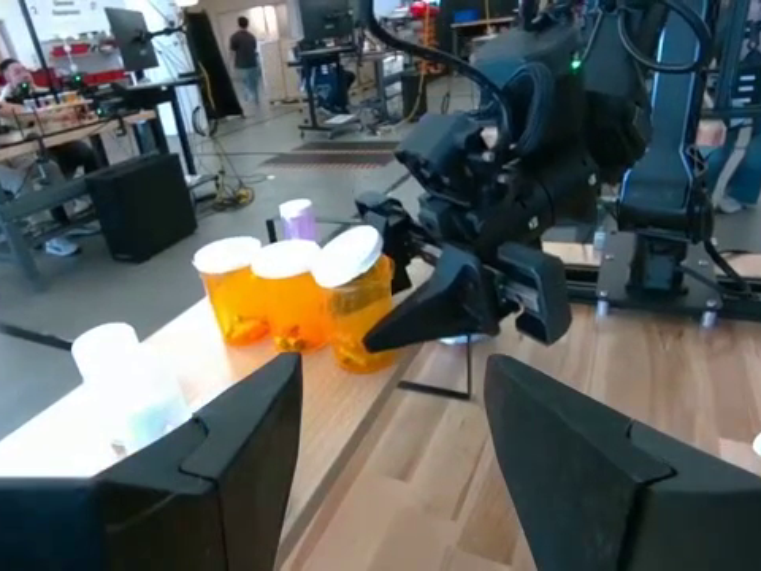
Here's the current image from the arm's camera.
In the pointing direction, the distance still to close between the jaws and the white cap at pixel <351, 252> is 20.7 cm.
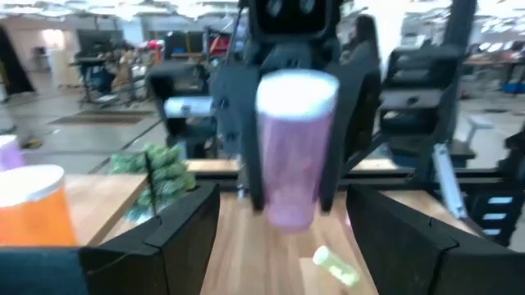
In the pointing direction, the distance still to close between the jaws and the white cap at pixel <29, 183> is 6.7 cm.
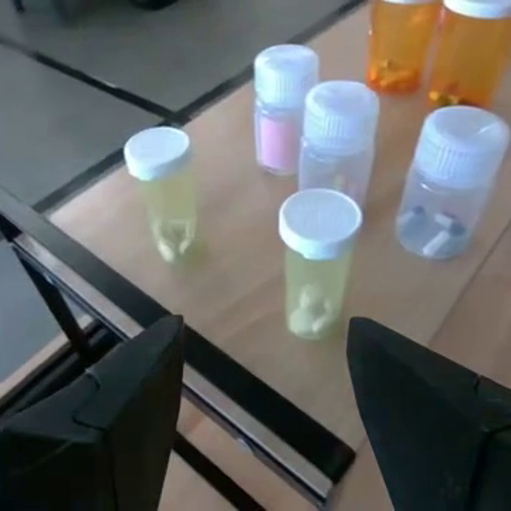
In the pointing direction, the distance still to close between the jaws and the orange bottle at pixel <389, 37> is 21.8 cm.
